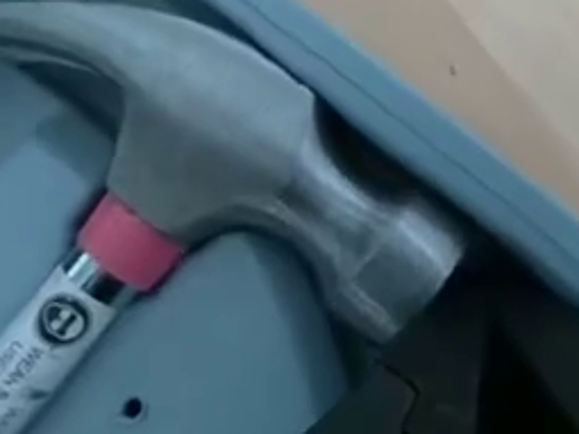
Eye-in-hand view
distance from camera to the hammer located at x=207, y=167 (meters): 0.100
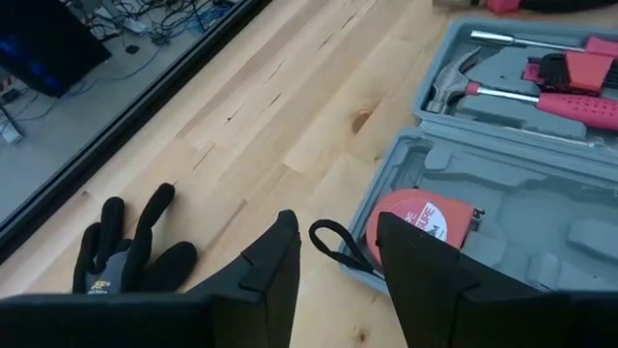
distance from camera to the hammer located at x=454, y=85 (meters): 0.256
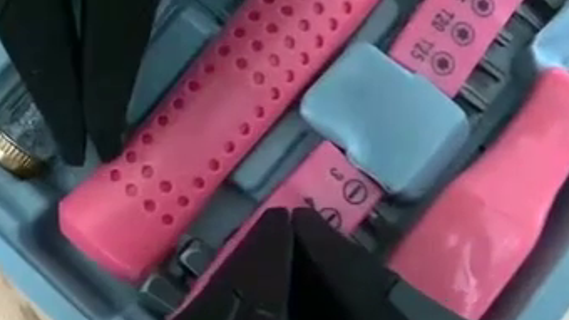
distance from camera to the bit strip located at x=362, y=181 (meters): 0.107
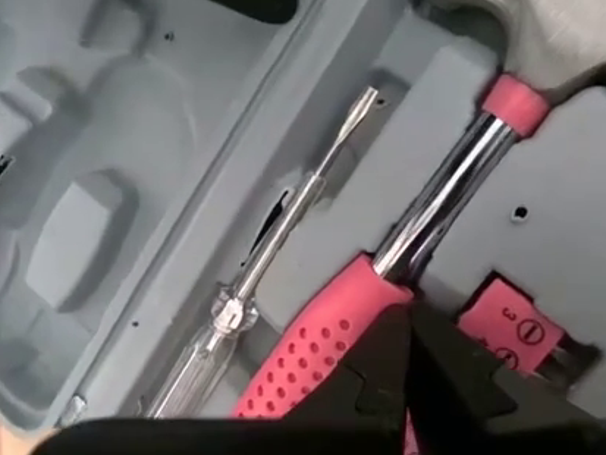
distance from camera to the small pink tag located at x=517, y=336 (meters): 0.091
